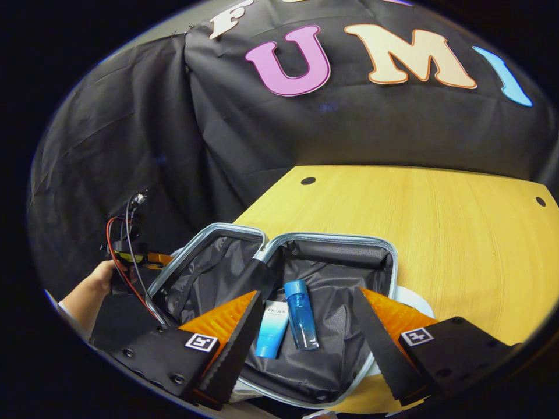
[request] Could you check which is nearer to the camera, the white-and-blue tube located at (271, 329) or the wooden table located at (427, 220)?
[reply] white-and-blue tube
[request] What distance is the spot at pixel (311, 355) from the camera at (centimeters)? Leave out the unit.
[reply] 19.4
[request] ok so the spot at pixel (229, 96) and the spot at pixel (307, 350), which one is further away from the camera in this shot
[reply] spot at pixel (229, 96)
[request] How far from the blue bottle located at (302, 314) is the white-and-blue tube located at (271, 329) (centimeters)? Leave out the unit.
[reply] 6.2
